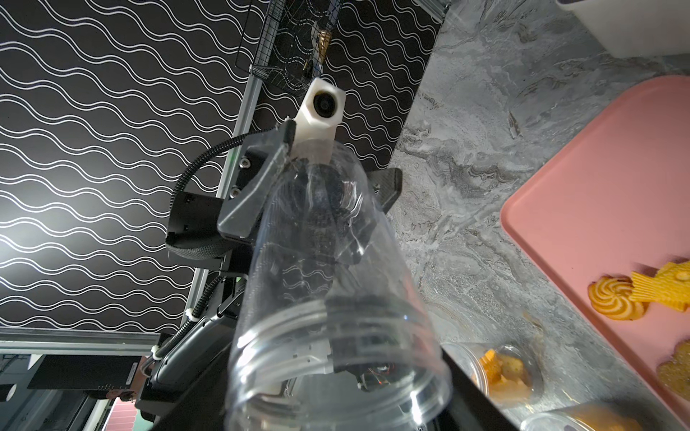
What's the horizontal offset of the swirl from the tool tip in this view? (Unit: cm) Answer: right: 28.7 centimeters
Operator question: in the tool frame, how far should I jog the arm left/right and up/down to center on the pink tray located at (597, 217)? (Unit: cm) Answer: right: 30.8 centimeters / down: 4.5 centimeters
